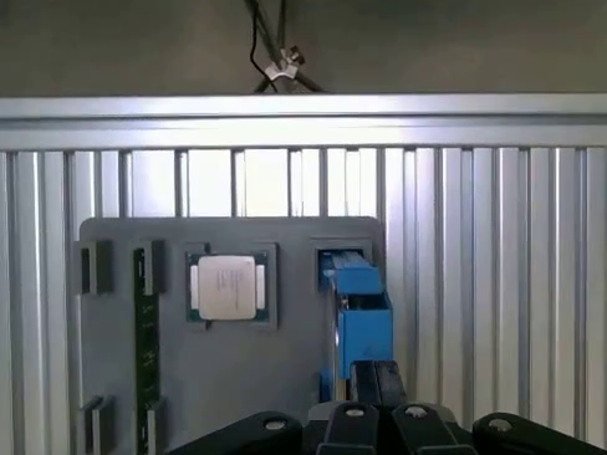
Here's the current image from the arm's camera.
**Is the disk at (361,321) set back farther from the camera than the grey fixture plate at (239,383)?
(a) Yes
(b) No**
(b) No

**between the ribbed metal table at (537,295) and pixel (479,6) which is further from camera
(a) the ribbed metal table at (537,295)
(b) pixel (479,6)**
(b) pixel (479,6)

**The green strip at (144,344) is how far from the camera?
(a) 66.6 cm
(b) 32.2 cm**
(b) 32.2 cm

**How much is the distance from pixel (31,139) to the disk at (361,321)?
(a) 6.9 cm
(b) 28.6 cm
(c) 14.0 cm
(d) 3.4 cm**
(b) 28.6 cm

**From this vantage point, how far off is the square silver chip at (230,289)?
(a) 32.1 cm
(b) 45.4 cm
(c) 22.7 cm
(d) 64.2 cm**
(a) 32.1 cm

